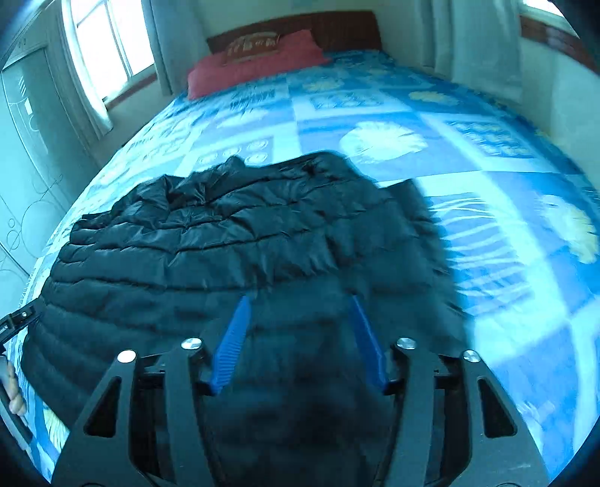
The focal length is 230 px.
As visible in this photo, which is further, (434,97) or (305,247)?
(434,97)

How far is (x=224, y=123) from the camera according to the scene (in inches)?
20.66

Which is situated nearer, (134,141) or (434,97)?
(434,97)

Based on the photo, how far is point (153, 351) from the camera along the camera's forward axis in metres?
0.12

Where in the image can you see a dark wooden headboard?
(337,26)

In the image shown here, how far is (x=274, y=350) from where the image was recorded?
0.410ft

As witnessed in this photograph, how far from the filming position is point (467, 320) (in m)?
0.14

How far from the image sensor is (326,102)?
1.561 ft

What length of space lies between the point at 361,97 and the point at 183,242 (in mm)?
529

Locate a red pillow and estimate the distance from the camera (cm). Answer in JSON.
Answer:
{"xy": [255, 63], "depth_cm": 94.7}

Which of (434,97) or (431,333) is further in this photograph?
(434,97)

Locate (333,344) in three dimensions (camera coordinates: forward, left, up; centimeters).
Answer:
(12.2, -1.9, -5.8)

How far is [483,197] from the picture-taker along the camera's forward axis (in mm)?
210

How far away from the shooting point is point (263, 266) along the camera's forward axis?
0.524ft

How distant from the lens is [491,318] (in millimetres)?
134

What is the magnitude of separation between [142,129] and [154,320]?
1.23 meters

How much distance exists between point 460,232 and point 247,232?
0.20 metres

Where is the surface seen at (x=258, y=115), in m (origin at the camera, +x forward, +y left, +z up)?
(0.496, 0.101, 0.308)

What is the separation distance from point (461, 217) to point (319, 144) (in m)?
0.24
